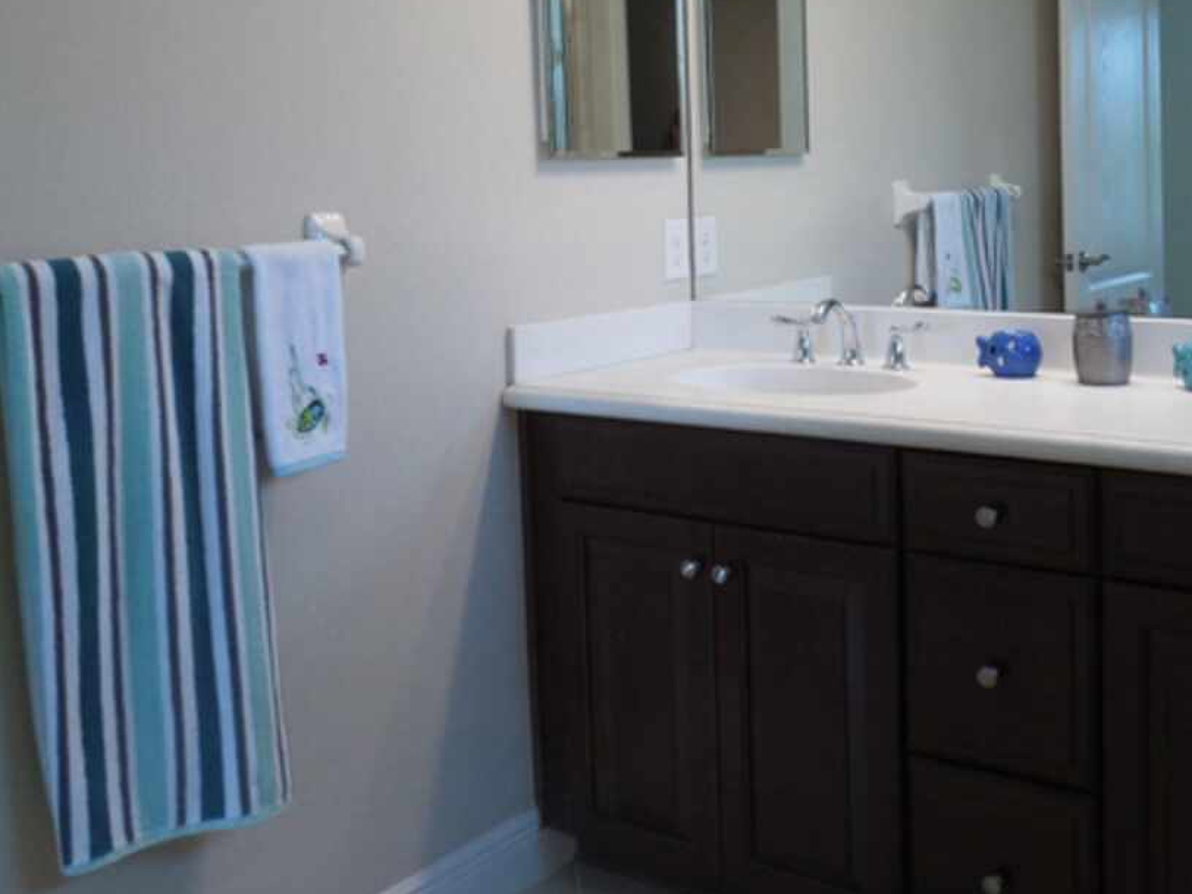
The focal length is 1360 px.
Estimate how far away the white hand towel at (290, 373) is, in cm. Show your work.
Edge pixels: (293, 241), (308, 470)
True span ≈ 32.6 cm
Span in pixels = √((308 - 293)² + (470 - 241)²) = 229 px
Depth = focal length × true span / span in pixels = 1360 × 32.6 / 229 = 193.6 cm
